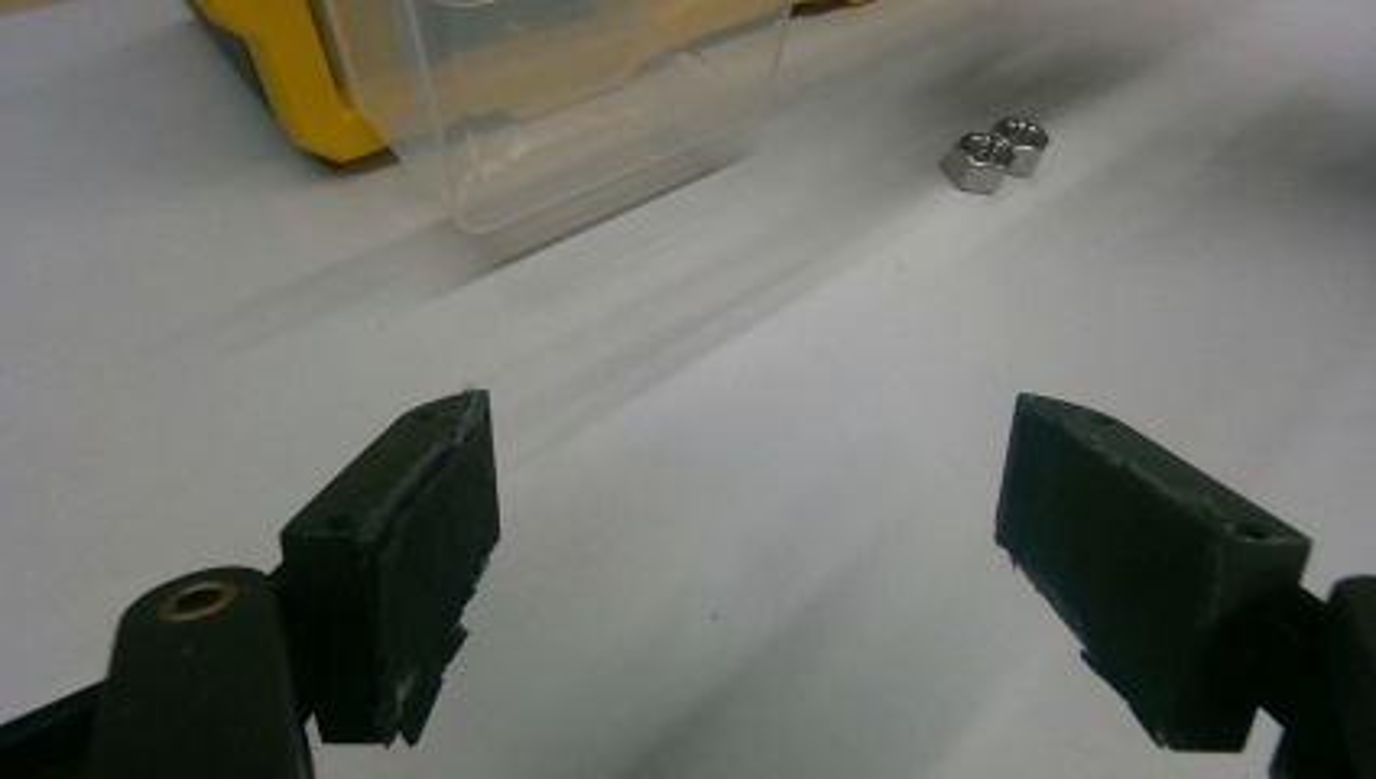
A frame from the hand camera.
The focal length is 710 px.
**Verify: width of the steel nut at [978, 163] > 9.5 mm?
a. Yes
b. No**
a

